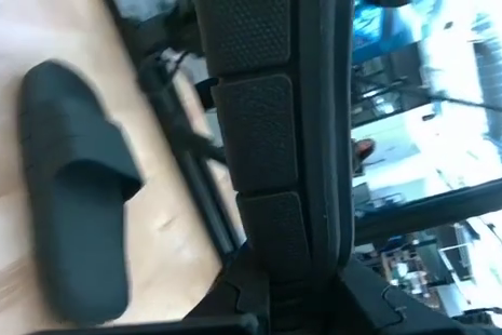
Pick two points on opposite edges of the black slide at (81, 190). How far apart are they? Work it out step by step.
Actual size ≈ 9.4 cm
Endpoints: (29, 198), (140, 183)
Apparent size = √((140 - 29)² + (198 - 183)²) = 112 px
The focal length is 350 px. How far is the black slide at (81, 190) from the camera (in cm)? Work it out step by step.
Distance from the camera = focal length × actual size / apparent size = 350 × 9.4 / 112 = 29.4 cm
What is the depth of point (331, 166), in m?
0.069
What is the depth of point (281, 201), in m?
0.071
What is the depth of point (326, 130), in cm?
6.5
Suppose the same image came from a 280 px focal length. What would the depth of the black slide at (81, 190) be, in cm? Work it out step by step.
Distance from the camera = focal length × actual size / apparent size = 280 × 9.4 / 112 = 23.5 cm
